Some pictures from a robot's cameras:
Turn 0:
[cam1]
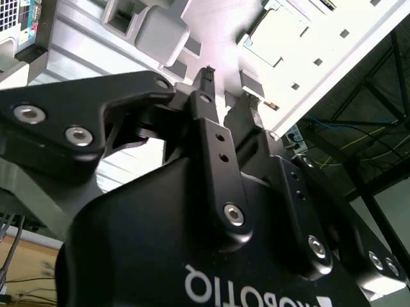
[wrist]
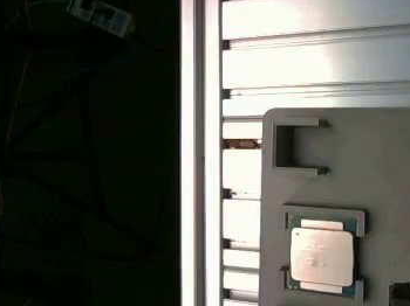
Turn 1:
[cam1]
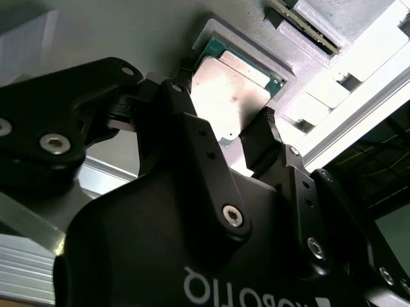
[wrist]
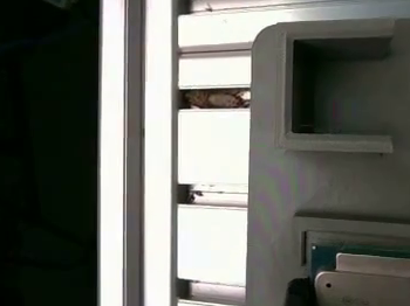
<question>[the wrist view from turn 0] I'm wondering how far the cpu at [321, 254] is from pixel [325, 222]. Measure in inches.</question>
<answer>~0.9 inches</answer>
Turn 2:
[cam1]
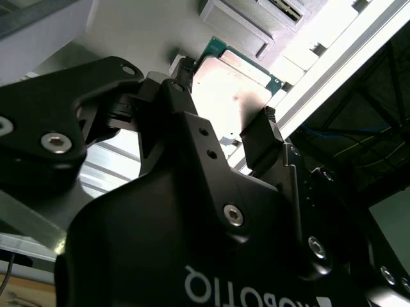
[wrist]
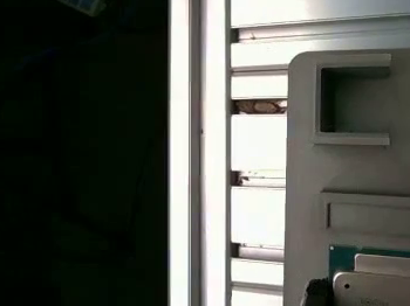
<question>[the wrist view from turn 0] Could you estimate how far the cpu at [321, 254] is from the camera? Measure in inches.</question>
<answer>~12.7 inches</answer>
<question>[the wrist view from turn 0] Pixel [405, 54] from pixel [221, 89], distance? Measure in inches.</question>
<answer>~5.2 inches</answer>
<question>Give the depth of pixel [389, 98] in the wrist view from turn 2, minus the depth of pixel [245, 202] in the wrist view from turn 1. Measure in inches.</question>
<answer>1.5 inches</answer>
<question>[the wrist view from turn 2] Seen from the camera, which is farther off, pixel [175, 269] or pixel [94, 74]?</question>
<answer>pixel [94, 74]</answer>
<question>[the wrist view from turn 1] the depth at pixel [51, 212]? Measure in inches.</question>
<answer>~44.6 inches</answer>
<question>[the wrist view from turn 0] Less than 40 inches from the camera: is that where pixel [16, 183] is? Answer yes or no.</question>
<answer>no</answer>
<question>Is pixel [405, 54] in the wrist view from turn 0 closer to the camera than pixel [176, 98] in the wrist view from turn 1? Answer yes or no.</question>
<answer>no</answer>
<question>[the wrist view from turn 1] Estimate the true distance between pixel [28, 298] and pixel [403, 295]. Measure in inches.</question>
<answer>~46.0 inches</answer>
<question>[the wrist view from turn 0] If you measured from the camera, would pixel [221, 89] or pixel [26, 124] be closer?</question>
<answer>pixel [221, 89]</answer>
